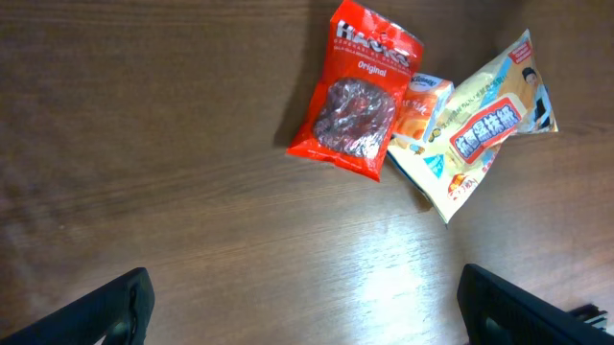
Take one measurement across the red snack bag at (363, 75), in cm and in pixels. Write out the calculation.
Real span ≈ 15.6 cm
Edges: (334, 162), (383, 17)
Span in the image = √((383 − 334)² + (162 − 17)²) = 153 px
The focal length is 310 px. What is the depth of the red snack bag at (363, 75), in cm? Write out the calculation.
Depth = focal length × real span ÷ span in the image = 310 × 15.6 ÷ 153 = 31.6 cm
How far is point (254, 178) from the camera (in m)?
0.335
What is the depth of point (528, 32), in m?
0.354
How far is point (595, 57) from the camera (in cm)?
46.1
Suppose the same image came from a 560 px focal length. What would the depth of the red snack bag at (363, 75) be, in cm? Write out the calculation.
Depth = focal length × real span ÷ span in the image = 560 × 15.6 ÷ 153 = 57.1 cm
